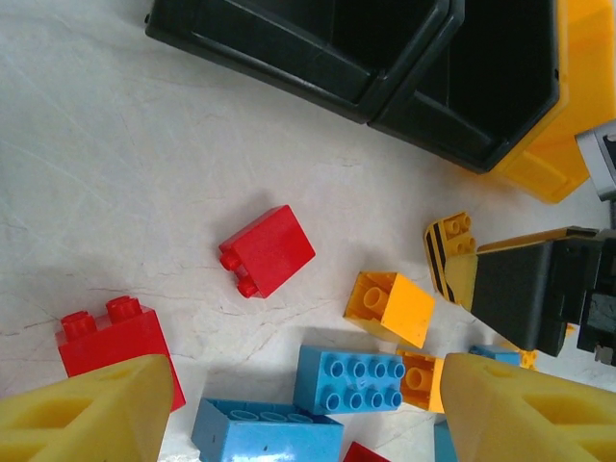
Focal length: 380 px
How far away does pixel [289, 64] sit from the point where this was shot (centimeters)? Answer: 18 centimeters
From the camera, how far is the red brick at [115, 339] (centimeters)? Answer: 14 centimeters
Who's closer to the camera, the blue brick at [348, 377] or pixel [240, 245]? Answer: pixel [240, 245]
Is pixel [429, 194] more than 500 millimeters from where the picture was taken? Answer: no
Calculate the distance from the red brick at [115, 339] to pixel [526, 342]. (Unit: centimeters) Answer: 20 centimeters
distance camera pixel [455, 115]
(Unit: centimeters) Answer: 23 centimeters
